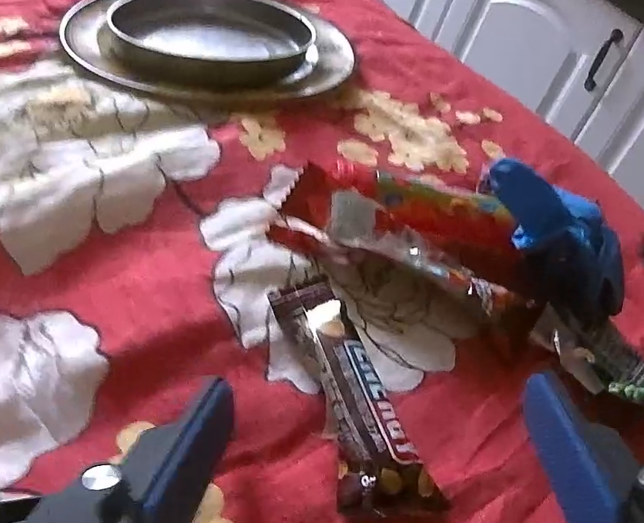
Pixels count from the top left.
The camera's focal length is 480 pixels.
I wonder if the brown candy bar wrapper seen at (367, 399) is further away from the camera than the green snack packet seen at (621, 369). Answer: No.
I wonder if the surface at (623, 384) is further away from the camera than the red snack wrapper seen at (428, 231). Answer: No.
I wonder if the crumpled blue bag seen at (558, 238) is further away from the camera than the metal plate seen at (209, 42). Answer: No.
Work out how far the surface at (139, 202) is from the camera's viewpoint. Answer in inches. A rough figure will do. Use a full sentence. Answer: The distance from the camera to the surface at (139, 202) is 7 inches.
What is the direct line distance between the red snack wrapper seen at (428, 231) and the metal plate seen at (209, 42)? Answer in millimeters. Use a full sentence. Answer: The red snack wrapper seen at (428, 231) and the metal plate seen at (209, 42) sit about 201 millimeters from each other.
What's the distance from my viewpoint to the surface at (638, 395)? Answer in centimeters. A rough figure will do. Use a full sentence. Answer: The surface at (638, 395) lies at roughly 14 centimeters from the camera.
